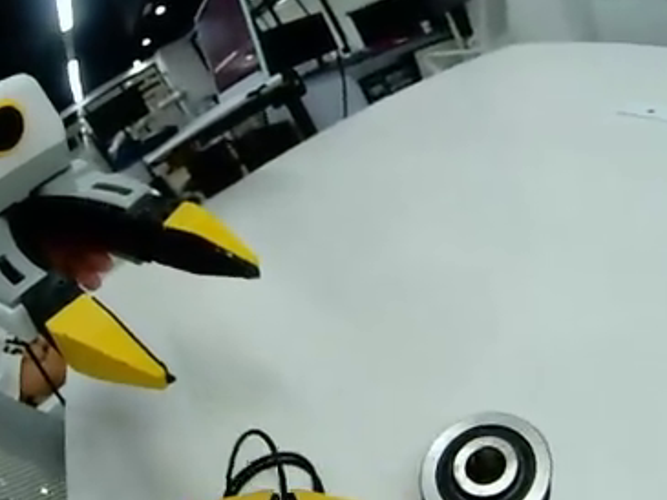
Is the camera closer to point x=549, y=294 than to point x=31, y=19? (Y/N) Y
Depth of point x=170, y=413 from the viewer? 0.193 metres
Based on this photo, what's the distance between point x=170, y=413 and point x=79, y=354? 0.099 metres
